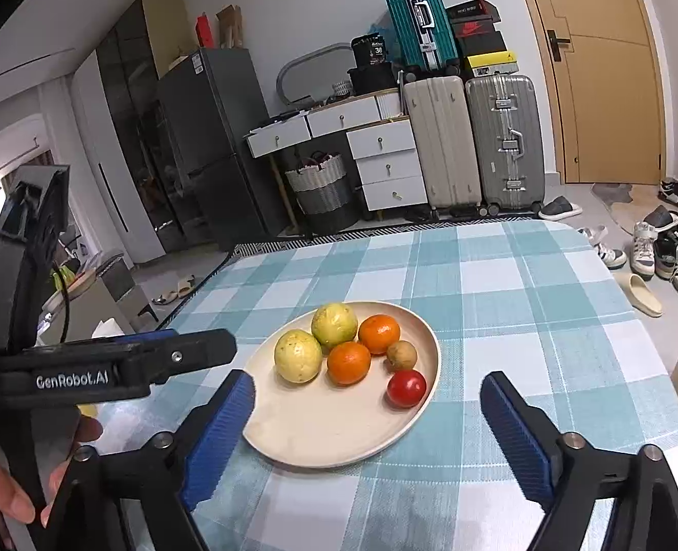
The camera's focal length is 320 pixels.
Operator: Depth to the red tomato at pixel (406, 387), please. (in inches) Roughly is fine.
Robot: 9 inches
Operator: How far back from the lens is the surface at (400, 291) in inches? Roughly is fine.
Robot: 15 inches
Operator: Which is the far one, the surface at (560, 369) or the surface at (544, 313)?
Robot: the surface at (544, 313)
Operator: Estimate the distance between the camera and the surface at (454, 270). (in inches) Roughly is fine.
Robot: 15 inches
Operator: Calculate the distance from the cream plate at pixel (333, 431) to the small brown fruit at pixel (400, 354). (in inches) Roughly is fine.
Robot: 3 inches
